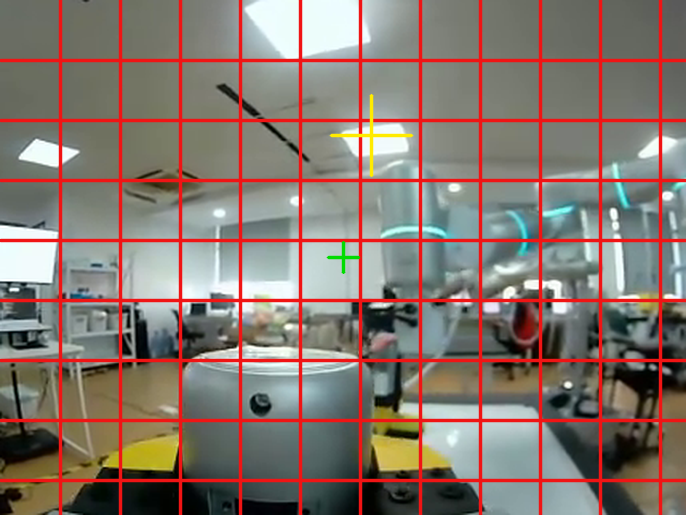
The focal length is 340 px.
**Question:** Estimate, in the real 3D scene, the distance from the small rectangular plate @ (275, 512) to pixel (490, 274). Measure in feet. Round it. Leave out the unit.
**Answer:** 6

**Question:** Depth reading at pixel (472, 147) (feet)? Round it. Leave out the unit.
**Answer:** 12

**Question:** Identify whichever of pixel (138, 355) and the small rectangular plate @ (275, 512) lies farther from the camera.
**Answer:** pixel (138, 355)

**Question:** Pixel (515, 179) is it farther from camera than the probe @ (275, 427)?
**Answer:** yes

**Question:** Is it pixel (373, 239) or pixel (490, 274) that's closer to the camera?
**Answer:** pixel (490, 274)

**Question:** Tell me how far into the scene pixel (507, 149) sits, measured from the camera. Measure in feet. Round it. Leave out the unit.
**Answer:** 11

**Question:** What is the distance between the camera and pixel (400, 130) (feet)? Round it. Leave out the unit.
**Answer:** 11

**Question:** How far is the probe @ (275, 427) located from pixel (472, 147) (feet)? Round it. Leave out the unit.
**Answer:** 13

